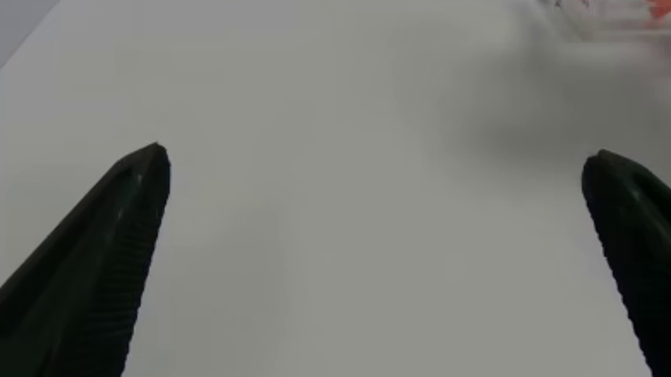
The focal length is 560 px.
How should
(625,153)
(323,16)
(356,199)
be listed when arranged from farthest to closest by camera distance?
1. (323,16)
2. (625,153)
3. (356,199)

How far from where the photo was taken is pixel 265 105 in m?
0.388

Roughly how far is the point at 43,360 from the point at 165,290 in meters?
0.213

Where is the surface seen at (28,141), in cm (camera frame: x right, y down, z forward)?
(-20.2, -3.1, 35.8)

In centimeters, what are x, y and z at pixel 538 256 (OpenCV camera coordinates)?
(10.5, 3.5, 29.1)

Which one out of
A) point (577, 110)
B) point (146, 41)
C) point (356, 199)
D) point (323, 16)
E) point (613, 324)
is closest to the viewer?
point (613, 324)

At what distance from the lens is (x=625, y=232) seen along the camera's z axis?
0.101m

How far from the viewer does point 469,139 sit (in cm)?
36.0

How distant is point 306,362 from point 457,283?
8.5 cm

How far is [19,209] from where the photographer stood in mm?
313

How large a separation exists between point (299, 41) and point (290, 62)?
0.104 feet

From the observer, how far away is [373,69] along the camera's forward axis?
42.2 centimetres

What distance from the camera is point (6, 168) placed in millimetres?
338

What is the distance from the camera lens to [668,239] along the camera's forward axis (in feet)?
0.293

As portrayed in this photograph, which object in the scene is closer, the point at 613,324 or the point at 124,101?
the point at 613,324

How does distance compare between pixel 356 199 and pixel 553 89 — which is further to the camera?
pixel 553 89

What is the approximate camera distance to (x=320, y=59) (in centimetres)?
43.3

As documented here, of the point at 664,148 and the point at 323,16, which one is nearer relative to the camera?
the point at 664,148

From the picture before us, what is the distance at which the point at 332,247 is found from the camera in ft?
0.965

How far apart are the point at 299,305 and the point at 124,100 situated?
219mm

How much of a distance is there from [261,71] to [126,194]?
1.102 ft

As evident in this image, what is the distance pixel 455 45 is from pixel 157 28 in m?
0.252

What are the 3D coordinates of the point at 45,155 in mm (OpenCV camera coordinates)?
(-185, -21, 348)
